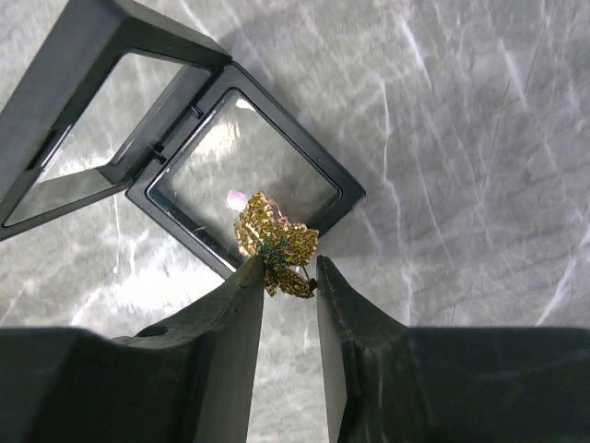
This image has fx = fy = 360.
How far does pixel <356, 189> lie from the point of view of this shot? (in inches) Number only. 5.7
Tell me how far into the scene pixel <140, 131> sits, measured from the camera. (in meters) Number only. 0.136
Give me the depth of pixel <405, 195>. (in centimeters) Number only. 14.8
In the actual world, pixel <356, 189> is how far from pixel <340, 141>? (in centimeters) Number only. 2.0
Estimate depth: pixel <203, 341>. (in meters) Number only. 0.068
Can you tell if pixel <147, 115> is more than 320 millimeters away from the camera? No.
